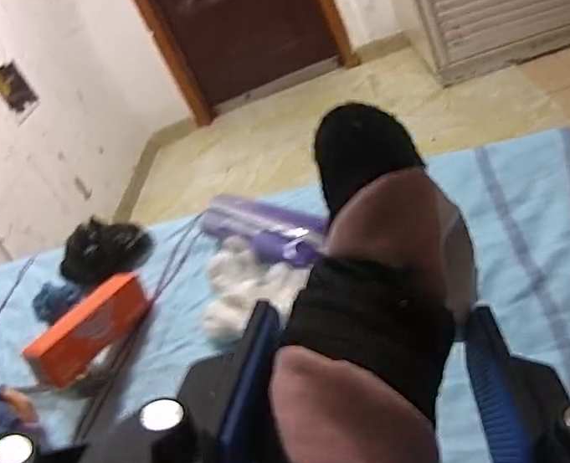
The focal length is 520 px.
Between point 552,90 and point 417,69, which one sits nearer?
point 552,90

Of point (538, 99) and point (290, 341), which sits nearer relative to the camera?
point (290, 341)

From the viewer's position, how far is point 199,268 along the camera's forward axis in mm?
332

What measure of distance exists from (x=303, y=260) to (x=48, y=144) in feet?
6.189

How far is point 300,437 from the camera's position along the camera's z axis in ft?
0.278

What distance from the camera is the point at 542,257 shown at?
0.215 metres

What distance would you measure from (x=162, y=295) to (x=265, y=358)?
23.9 cm

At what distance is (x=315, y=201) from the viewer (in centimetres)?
32.6

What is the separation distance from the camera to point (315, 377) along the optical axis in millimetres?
90

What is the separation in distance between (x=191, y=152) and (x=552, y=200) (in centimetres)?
238.7

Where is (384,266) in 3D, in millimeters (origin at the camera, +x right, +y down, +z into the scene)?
(19, 7, 100)

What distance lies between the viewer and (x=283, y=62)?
2560mm

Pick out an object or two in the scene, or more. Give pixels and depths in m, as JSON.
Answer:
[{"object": "bundled mauve-and-black sock", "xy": [372, 340], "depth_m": 0.095}]

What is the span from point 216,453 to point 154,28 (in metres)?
2.624

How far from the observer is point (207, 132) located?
2616 mm

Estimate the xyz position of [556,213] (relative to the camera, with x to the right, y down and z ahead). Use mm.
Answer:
(134, -8, 231)

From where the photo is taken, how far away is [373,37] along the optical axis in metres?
2.451

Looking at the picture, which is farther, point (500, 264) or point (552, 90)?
point (552, 90)
